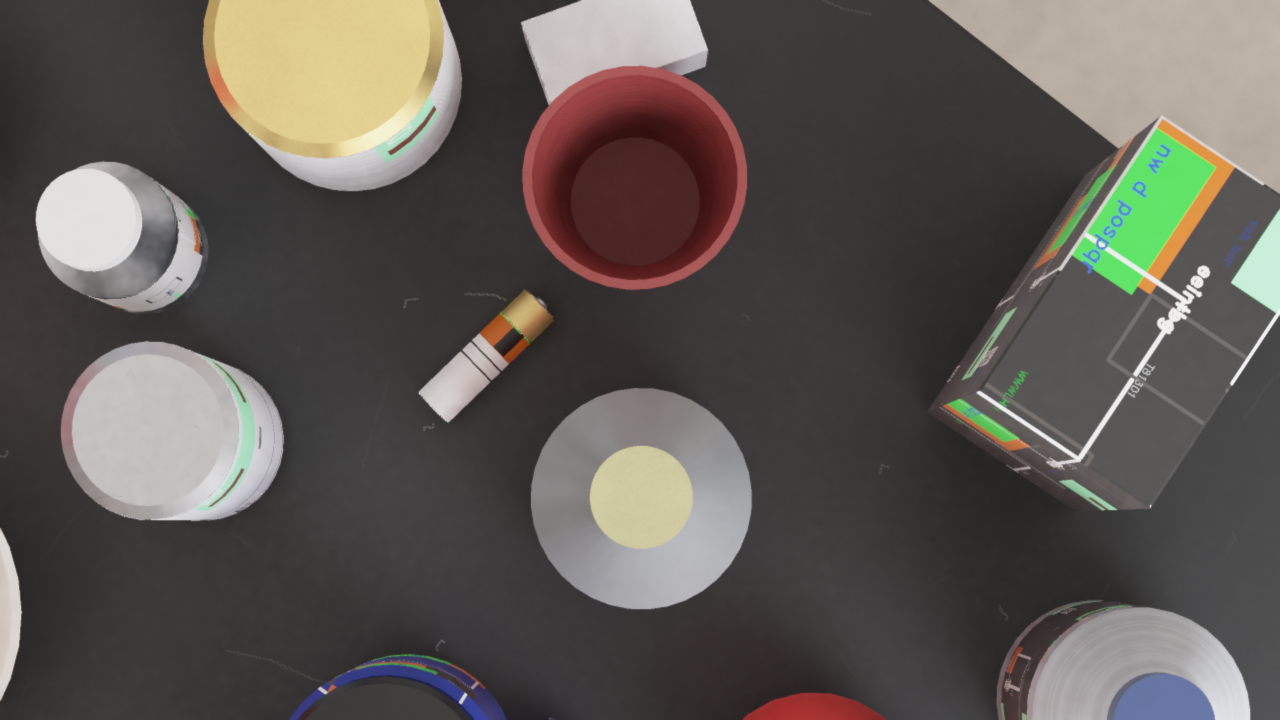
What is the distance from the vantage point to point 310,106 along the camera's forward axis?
40.34 inches

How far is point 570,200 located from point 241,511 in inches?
5.99

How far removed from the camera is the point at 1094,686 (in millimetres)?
1003

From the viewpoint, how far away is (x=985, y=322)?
113.2cm

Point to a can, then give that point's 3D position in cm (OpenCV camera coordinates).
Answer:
(170, 434), at (-13.9, 2.2, 99.6)

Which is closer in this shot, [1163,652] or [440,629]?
[1163,652]

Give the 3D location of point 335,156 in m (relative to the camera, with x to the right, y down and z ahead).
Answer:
(-0.093, -0.062, 1.028)

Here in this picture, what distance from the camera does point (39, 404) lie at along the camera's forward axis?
3.708 ft

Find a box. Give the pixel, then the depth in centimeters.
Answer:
(1124, 324), 96.3 centimeters

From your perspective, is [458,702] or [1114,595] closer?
[458,702]

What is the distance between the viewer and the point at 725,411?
1130mm

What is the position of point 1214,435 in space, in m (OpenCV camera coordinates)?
(0.193, 0.025, 1.130)

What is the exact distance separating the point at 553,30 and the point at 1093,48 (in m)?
0.884

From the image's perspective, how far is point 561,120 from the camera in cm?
106.5

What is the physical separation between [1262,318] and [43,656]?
0.427 m

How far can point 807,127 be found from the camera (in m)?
1.135

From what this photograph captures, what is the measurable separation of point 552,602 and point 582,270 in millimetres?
134

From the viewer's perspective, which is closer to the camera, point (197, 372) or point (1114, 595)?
point (197, 372)

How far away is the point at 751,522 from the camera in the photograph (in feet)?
3.702
